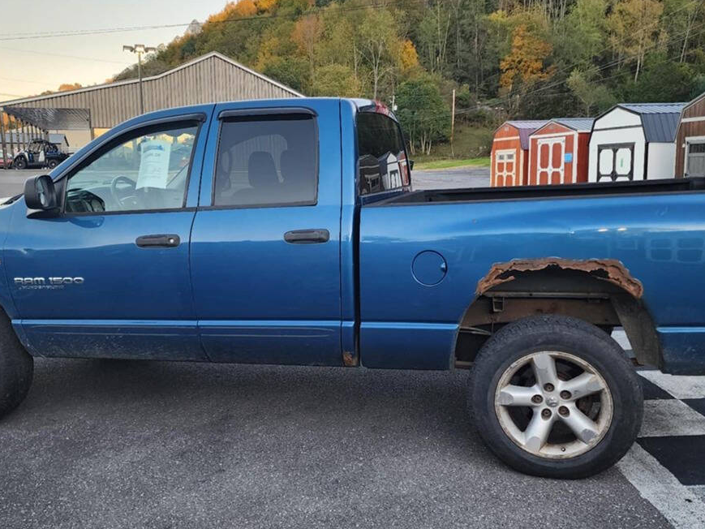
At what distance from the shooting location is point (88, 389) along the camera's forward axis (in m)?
4.94

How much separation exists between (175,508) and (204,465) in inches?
18.8

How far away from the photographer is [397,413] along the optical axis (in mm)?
4419

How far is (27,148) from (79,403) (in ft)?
170

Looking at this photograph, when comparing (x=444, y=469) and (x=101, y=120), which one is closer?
(x=444, y=469)

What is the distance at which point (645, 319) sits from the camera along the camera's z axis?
357 centimetres

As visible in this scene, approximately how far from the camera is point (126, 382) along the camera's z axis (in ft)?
16.7

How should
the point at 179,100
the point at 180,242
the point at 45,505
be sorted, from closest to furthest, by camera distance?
the point at 45,505
the point at 180,242
the point at 179,100

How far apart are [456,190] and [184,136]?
6.00 ft

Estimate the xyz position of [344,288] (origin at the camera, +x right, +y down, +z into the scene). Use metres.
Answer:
(-0.04, 0.13, 3.63)

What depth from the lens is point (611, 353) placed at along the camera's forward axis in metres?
3.30

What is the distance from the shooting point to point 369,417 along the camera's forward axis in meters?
4.35

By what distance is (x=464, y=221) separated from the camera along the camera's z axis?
11.4 ft

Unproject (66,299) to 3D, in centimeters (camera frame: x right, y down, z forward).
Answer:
(-170, 21, 403)

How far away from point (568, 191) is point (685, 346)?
131cm

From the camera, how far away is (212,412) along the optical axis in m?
4.45

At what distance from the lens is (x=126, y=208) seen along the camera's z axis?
406 cm

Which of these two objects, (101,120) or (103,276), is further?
(101,120)

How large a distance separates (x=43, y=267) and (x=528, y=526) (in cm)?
304

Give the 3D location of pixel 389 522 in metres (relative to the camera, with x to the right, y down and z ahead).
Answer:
(0.17, 1.16, 3.02)

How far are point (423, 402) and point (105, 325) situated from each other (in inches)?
83.6

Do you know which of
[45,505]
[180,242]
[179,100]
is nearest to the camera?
[45,505]
